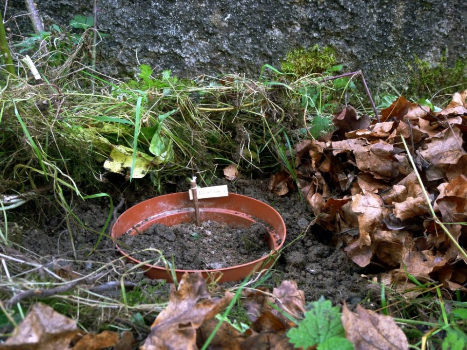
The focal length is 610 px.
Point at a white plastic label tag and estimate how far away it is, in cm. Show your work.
Position in the image: (210, 192)
Endpoints: (189, 194), (228, 190)
Apparent span = sqrt((228 - 189)**2 + (194 - 190)**2) = 39 px
Physical span ~ 5.7 cm
Depth = focal length * physical span / apparent span = 610 * 5.7 / 39 = 89.2 cm
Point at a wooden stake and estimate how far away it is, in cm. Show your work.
Position in the image: (195, 200)
Endpoints: (193, 176), (198, 225)
Apparent span = sqrt((198 - 193)**2 + (225 - 176)**2) = 49 px
Physical span ~ 7.2 cm
Depth = focal length * physical span / apparent span = 610 * 7.2 / 49 = 89.6 cm
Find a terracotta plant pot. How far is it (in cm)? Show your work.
Position in the image: (208, 211)
Endpoints: (116, 221), (284, 234)
Apparent span = sqrt((284 - 116)**2 + (234 - 221)**2) = 169 px
Physical span ~ 24.7 cm
Depth = focal length * physical span / apparent span = 610 * 24.7 / 169 = 89.2 cm
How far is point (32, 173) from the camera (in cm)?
85.9
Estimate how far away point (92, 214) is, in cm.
88.0
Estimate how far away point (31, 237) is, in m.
0.826
